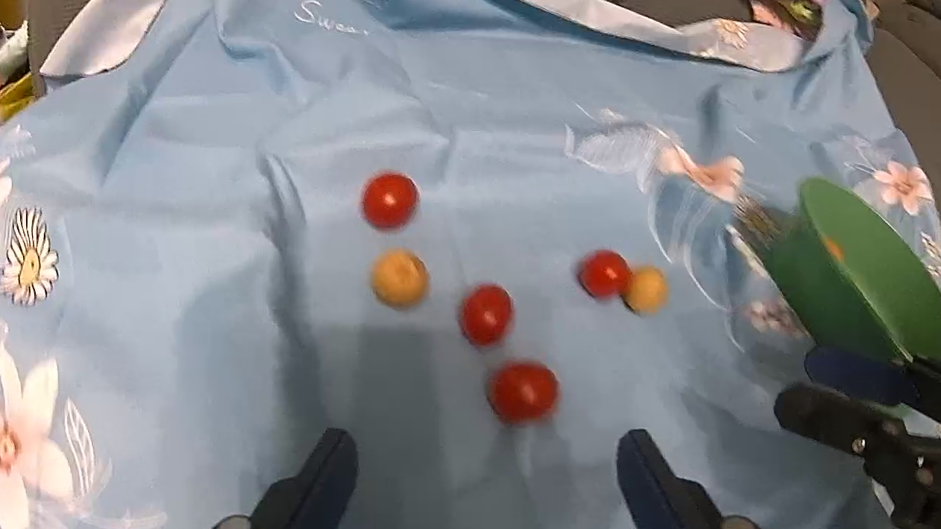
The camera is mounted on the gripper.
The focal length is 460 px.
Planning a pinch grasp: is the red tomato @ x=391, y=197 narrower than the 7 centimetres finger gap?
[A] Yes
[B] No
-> [A]
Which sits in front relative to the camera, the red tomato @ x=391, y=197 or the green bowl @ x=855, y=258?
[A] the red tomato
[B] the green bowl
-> [A]
